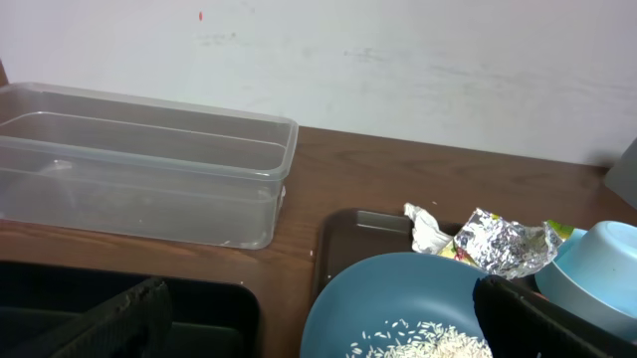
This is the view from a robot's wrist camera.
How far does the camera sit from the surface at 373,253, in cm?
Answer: Approximately 34.1 centimetres
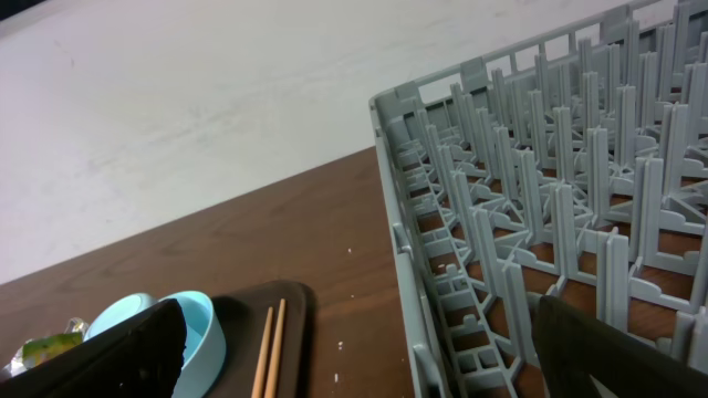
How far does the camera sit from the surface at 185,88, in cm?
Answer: Approximately 54.8 centimetres
